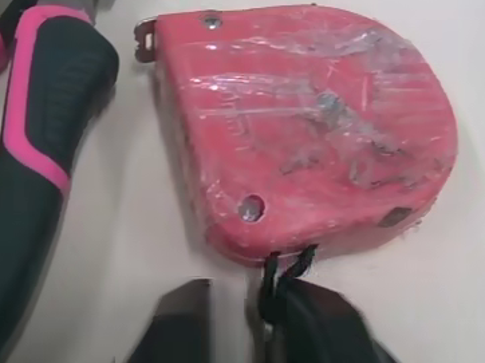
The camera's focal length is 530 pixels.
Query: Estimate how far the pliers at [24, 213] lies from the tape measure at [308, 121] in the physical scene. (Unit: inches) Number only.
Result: 2.2
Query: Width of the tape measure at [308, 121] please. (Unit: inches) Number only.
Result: 2.2
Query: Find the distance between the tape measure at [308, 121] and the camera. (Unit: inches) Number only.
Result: 4.0
